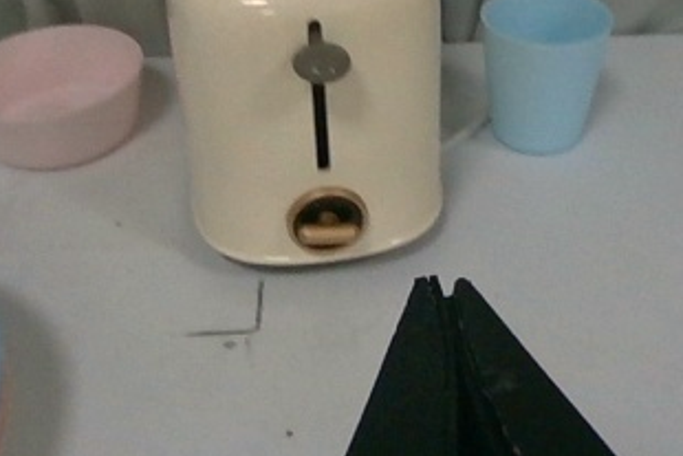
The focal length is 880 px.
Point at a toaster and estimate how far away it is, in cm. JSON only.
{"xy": [307, 45], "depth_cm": 37.8}
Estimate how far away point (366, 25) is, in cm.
38.3
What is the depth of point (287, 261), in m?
0.432
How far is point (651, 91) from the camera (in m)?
0.601
